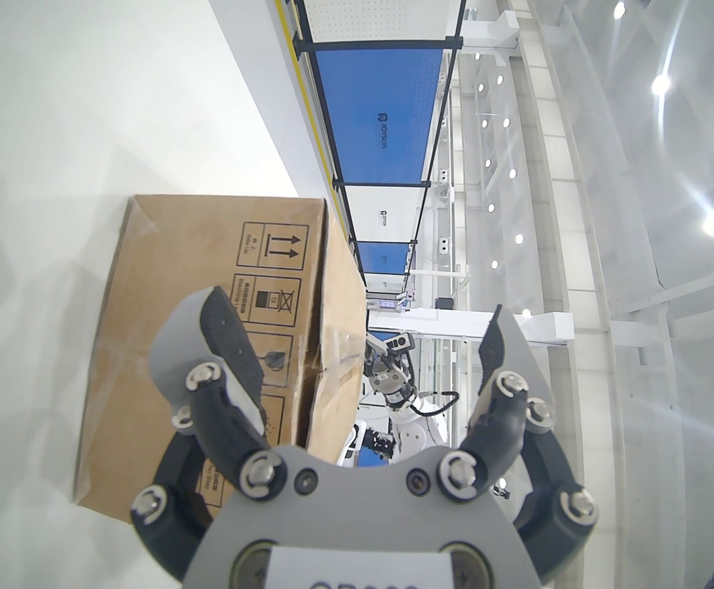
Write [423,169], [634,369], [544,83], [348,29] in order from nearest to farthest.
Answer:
1. [348,29]
2. [423,169]
3. [634,369]
4. [544,83]

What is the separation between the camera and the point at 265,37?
56.76 inches

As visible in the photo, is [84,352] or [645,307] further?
[645,307]

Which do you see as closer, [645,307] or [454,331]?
[645,307]

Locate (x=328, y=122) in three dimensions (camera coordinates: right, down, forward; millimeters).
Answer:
(-321, -1577, 2394)

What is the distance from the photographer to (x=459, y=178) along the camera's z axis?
6.42m

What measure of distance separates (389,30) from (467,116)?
5935 millimetres

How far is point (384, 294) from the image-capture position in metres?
6.24

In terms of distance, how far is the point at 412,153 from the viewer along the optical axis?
261.9 cm

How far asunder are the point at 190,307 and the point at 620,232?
17.673 feet

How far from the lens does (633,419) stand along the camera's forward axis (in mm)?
3463

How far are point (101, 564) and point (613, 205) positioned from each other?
5629 millimetres

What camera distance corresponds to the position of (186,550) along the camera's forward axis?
5.4cm

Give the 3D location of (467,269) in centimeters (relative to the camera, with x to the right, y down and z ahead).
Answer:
(240.9, -59.7, 620.8)

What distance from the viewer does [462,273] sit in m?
6.22

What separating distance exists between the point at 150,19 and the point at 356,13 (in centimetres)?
213.4

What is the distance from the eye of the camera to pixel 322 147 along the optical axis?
8.541 ft
